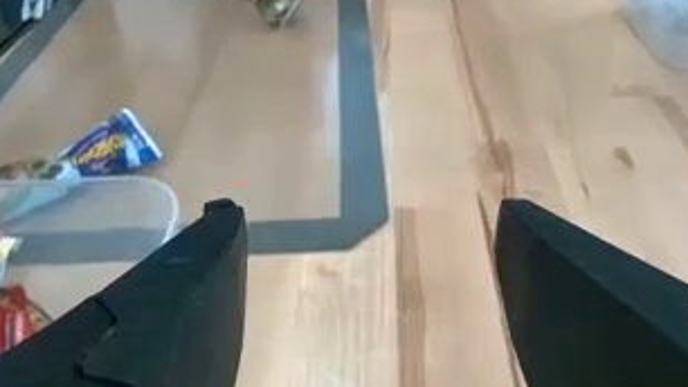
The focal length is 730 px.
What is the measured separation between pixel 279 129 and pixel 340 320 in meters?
0.17

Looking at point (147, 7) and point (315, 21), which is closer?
point (315, 21)

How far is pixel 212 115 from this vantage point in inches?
18.86

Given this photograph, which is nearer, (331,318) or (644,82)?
(331,318)

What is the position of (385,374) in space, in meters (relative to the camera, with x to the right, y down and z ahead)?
(0.016, 0.070, 0.297)

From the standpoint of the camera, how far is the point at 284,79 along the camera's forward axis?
518mm

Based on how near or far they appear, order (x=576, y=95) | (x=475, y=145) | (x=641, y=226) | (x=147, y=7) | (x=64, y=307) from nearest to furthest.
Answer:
1. (x=64, y=307)
2. (x=641, y=226)
3. (x=475, y=145)
4. (x=576, y=95)
5. (x=147, y=7)

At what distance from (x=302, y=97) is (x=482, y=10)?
0.20m

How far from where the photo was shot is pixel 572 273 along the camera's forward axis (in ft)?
0.28

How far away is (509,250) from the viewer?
0.10m

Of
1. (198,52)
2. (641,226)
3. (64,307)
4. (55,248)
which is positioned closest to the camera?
(55,248)

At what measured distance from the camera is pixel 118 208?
0.928ft

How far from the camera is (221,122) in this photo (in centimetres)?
46.9

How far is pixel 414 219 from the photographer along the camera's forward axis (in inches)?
14.82

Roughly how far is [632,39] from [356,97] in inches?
8.47

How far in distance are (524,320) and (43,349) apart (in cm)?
6.0

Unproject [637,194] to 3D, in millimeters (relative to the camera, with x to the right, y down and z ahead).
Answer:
(151, 0, 384)

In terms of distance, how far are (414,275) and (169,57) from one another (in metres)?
0.31

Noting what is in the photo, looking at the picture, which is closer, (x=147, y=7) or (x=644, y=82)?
(x=644, y=82)

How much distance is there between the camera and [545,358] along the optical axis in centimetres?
9.3

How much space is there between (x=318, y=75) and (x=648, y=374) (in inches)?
18.13

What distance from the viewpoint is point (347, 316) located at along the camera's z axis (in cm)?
32.4

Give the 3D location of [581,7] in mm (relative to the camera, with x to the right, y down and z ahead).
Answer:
(195, -153, 594)
